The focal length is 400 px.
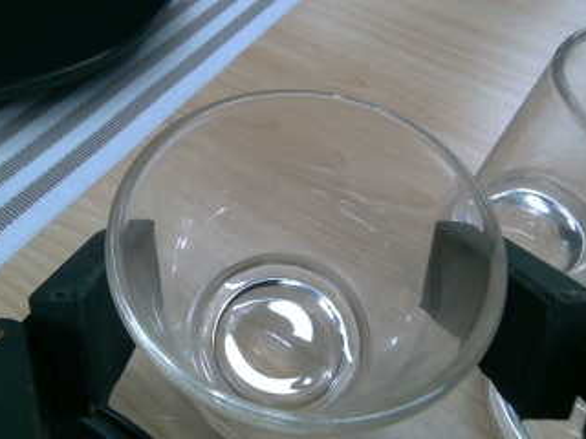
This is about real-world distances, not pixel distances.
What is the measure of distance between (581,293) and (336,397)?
0.080 meters

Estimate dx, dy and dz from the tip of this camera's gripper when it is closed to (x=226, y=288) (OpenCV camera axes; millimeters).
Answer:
(-23, 18, 29)

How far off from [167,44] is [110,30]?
0.118ft

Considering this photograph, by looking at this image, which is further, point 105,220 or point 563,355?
point 105,220

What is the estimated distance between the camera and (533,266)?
7.9cm

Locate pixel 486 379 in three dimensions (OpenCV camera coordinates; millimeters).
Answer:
(73, 61, 158)

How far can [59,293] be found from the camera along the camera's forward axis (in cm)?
6.4

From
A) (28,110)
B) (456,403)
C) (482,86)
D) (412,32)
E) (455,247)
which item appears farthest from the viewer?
(412,32)

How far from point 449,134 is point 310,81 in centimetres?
8.6

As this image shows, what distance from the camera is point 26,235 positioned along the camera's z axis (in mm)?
171

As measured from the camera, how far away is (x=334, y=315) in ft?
0.468

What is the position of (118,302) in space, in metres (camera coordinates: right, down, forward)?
(-0.031, 0.015, 0.068)

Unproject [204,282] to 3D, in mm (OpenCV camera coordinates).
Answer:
(-31, 22, 135)

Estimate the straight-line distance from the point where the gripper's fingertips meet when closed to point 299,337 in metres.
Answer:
0.046

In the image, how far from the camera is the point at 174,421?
139mm

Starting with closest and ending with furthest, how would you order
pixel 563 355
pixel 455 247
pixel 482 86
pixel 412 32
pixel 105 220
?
pixel 563 355
pixel 455 247
pixel 105 220
pixel 482 86
pixel 412 32

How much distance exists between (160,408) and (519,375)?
0.117 metres

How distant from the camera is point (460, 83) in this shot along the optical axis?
0.828ft

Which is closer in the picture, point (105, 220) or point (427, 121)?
point (105, 220)

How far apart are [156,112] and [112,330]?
17.0 cm

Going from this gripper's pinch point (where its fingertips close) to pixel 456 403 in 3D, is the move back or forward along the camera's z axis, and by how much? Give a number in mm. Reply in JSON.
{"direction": "forward", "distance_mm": 39}

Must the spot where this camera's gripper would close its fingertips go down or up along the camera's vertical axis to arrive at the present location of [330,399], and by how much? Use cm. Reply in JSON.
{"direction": "down", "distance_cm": 5.1}

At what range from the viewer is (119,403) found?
0.458 feet

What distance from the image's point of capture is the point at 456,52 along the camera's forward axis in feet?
0.882

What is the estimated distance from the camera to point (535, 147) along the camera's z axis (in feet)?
0.409

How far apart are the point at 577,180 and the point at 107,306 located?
12.5cm

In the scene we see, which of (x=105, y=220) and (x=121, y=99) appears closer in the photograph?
(x=105, y=220)
